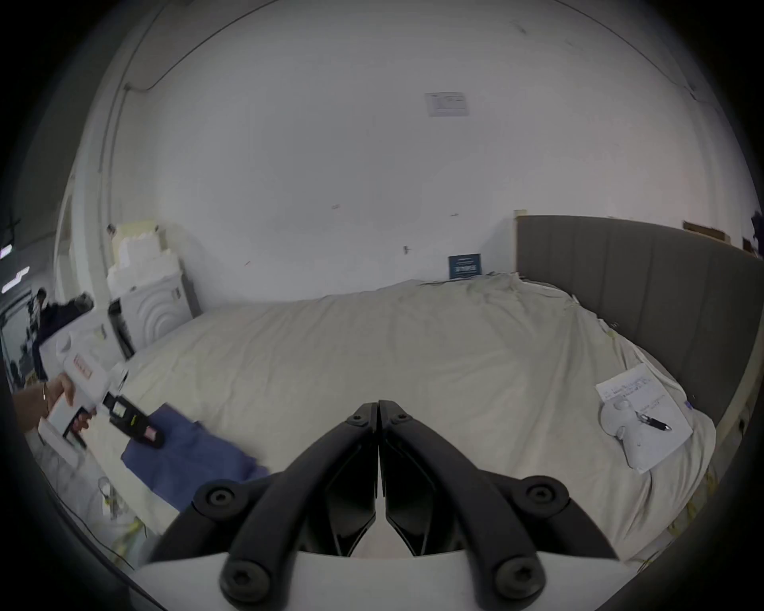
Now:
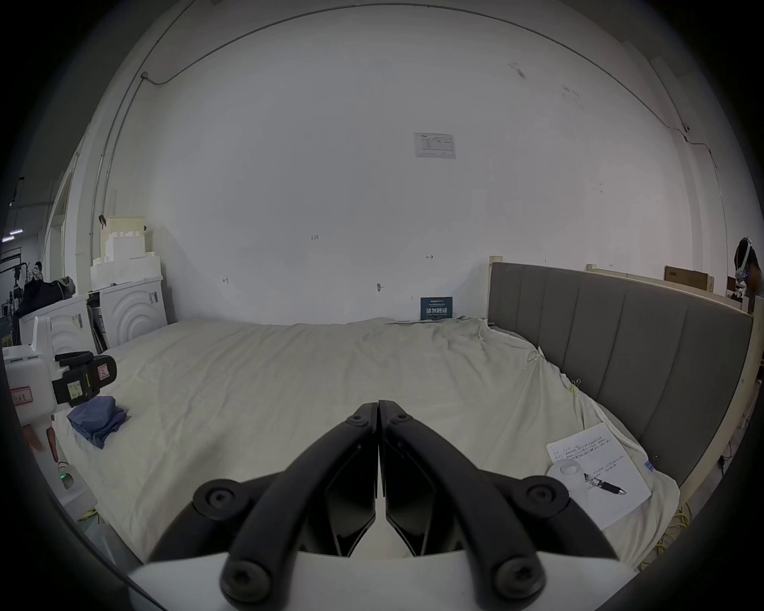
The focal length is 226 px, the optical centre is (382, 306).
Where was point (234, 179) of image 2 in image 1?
[242, 163]
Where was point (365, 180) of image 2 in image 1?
[378, 145]
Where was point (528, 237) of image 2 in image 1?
[548, 190]
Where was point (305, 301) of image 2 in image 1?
[332, 272]
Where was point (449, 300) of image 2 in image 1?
[477, 256]
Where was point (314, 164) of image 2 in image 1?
[324, 135]
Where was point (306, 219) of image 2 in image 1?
[324, 190]
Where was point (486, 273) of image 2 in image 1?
[511, 228]
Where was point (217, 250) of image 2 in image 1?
[235, 235]
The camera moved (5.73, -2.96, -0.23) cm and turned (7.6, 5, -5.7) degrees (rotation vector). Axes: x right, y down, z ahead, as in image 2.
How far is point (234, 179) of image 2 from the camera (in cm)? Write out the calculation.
In image 1: (242, 163)
Lens distortion: too large to triangulate
Depth ≈ 107.5 cm
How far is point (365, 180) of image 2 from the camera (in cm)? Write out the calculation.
In image 1: (378, 145)
Lens distortion: too large to triangulate
Depth ≈ 107.7 cm
